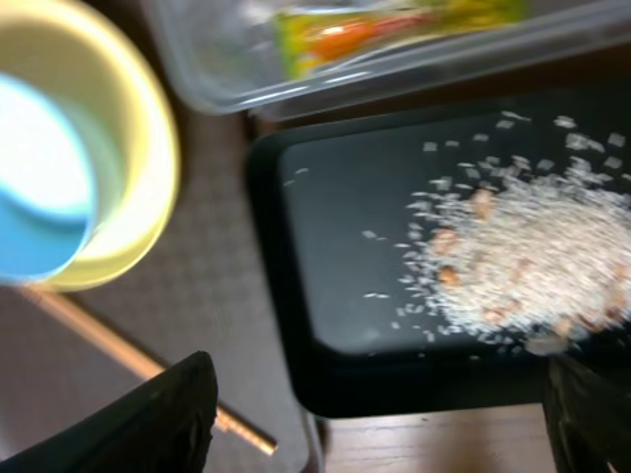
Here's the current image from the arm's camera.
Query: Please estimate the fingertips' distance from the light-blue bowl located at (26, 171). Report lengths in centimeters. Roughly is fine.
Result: 31cm
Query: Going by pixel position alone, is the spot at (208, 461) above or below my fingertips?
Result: below
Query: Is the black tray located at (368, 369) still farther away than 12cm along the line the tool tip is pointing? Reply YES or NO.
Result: YES
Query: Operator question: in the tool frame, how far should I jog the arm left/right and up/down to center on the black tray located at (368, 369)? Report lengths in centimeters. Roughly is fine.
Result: left 1cm, down 15cm
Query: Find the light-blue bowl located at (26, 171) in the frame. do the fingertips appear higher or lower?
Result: lower
